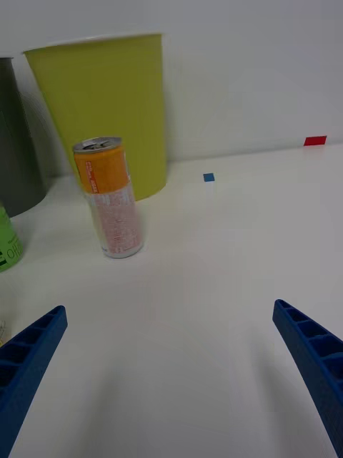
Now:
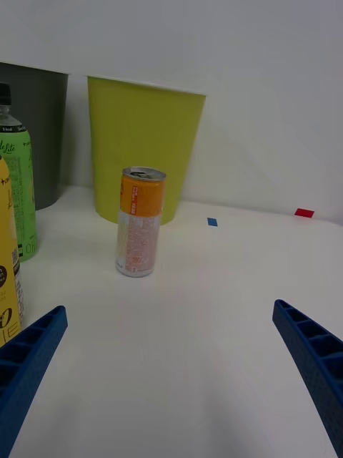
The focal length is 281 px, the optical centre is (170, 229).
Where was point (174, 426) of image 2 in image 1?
[166, 416]
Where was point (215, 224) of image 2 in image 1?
[212, 179]
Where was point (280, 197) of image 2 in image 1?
[282, 131]
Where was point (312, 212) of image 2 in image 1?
[324, 138]
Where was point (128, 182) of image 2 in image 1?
[81, 158]
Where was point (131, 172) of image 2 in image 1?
[84, 146]
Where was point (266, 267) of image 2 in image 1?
[270, 213]
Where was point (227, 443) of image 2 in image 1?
[226, 425]
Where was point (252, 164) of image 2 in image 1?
[241, 102]
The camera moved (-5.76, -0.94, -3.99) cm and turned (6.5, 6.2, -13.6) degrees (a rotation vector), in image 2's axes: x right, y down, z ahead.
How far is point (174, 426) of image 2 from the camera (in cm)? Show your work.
Match in image 1: (166, 416)
Lens distortion: small
Without the rotation = (166, 416) rotated by (-6.5, -6.2, 13.6) degrees = (81, 459)
Disparity in x = 81 - 174 = -93 px
Pixels from centre = 81 - 170 = -89 px
Depth = (focal length * move right - pixels from centre * move ahead) / disparity = (281 * (-5.76) - (-89) * (-3.99)) / (-93) = (-1618.56 - 355.11) / (-93) = -1973.67 / (-93) = 21.2 cm
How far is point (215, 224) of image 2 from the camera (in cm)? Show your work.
Match in image 1: (212, 179)
Lens distortion: small
Without the rotation = (212, 179) rotated by (-6.5, -6.2, 13.6) degrees = (188, 219)
Disparity in x = 188 - 215 = -27 px
Pixels from centre = 188 - 170 = 18 px
Depth = (focal length * move right - pixels from centre * move ahead) / disparity = (281 * (-5.76) - 18 * (-3.99)) / (-27) = (-1618.56 - (-71.82)) / (-27) = -1546.74 / (-27) = 57.3 cm
